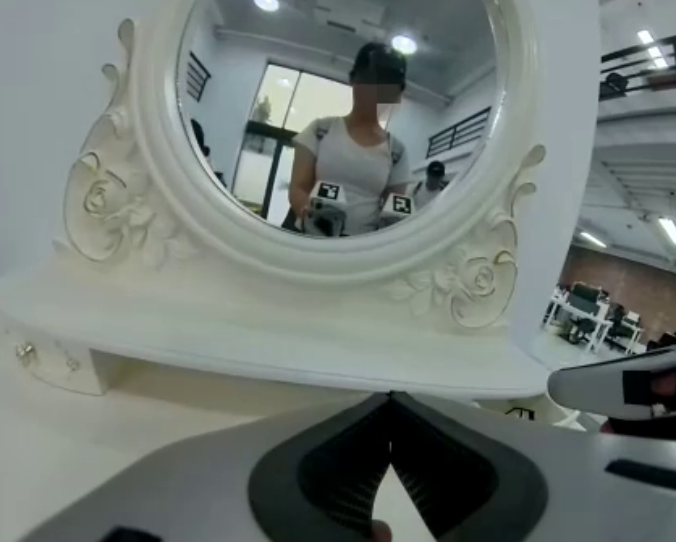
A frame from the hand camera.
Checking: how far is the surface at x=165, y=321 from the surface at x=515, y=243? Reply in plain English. distance from the surface at x=165, y=321 to the surface at x=515, y=243 is roughly 0.460 m
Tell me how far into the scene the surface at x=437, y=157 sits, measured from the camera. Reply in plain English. The camera is separated from the surface at x=437, y=157 by 0.285 m.
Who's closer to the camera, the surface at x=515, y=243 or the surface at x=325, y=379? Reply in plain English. Comparing the surface at x=515, y=243 with the surface at x=325, y=379, the nearer to the camera is the surface at x=325, y=379.
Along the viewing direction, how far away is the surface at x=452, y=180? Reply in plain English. The picture puts the surface at x=452, y=180 at a depth of 0.284 m.
